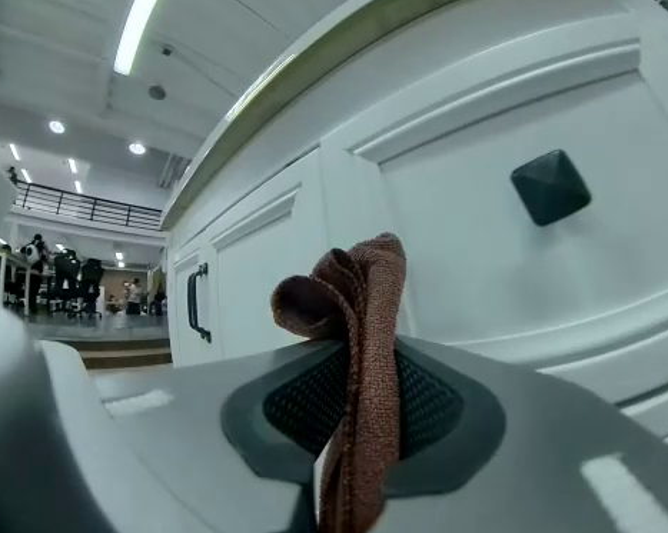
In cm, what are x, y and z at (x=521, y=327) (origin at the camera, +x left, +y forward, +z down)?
(-9.4, 8.6, 3.6)

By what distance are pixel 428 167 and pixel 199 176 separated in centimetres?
41.8

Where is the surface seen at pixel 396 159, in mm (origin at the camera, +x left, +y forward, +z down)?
(-41, 130, -73)

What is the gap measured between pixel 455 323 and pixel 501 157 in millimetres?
99

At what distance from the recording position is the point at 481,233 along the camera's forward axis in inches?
3.89

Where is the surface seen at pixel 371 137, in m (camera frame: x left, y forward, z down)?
(-0.024, 0.136, -0.092)

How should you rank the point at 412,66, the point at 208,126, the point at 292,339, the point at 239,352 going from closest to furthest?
the point at 412,66, the point at 292,339, the point at 239,352, the point at 208,126

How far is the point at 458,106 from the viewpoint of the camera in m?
0.093

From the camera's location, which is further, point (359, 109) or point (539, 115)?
point (359, 109)

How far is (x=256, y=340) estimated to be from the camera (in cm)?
24.9

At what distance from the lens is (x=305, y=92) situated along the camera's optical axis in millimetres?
205

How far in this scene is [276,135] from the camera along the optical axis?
0.234 meters

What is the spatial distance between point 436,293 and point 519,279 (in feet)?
0.153

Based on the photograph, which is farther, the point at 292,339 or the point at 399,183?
the point at 292,339

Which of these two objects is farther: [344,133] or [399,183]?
[344,133]

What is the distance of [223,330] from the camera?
308mm

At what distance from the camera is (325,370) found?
85mm

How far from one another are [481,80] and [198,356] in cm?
55.3

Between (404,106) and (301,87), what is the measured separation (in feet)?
0.517

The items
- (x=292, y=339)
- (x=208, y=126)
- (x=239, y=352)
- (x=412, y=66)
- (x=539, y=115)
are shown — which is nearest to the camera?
(x=539, y=115)

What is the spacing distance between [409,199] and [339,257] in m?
0.062

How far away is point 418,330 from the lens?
0.123 m

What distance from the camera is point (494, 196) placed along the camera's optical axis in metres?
0.092
